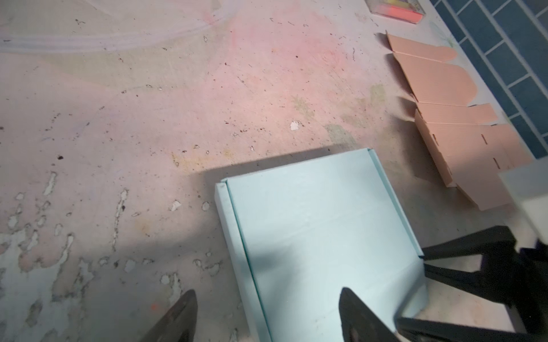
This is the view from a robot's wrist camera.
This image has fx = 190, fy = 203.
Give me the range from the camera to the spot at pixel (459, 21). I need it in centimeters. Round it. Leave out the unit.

51

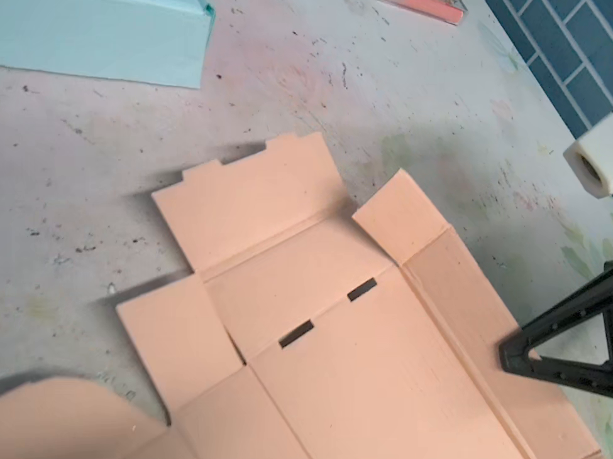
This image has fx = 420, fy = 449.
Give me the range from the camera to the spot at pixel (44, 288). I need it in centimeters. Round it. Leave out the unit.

19

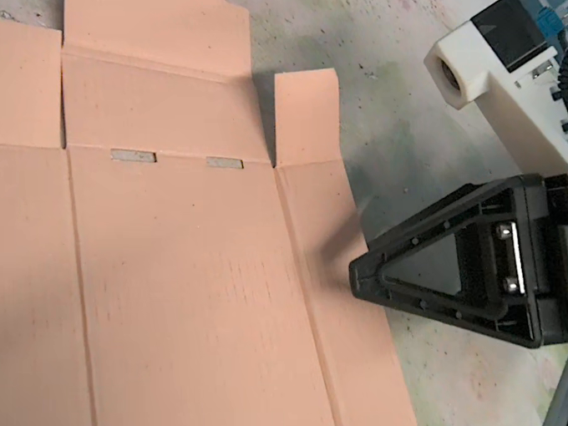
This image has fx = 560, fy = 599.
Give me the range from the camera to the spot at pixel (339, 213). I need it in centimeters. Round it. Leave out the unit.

30

